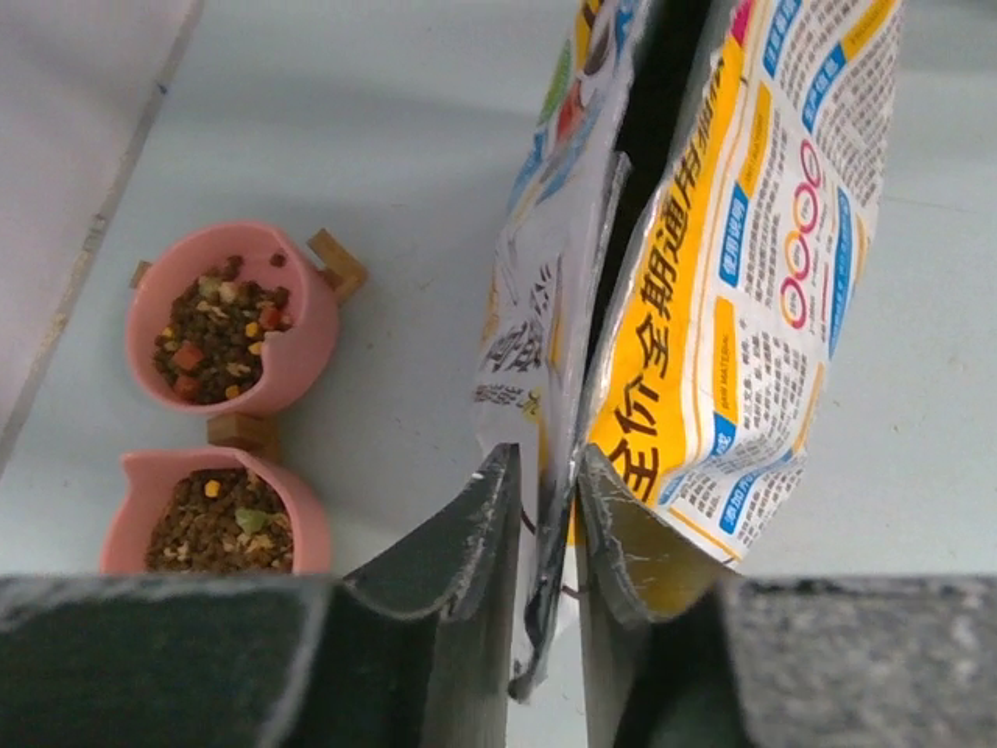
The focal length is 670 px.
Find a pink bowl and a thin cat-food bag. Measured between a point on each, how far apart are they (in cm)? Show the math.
Pink bowl: at (298, 349), depth ~ 40.3 cm
Thin cat-food bag: at (743, 237), depth ~ 21.5 cm
Gap in the image plane ~ 21.7 cm
Depth gap = 40.3 - 21.5 = 18.8 cm
Total distance = sqrt(gap in the image plane**2 + depth gap**2) = sqrt(21.7**2 + 18.8**2) = 28.7 cm
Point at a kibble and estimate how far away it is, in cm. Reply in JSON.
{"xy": [225, 530], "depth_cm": 38.9}
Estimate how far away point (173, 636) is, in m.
0.03
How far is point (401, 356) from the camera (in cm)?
44.5
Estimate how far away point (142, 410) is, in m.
0.47
